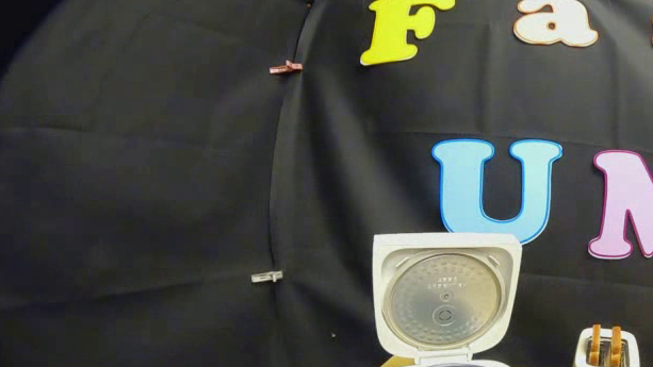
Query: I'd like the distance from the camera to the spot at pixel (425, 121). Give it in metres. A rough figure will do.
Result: 0.87m
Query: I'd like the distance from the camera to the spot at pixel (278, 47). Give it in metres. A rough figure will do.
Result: 1.10m
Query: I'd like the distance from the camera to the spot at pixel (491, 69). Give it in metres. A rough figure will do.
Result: 0.79m
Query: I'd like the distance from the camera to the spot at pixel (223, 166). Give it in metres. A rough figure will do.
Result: 0.95m
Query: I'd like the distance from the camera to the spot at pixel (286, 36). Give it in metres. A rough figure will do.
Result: 1.13m
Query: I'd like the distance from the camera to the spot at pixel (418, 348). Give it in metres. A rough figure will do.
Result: 0.49m
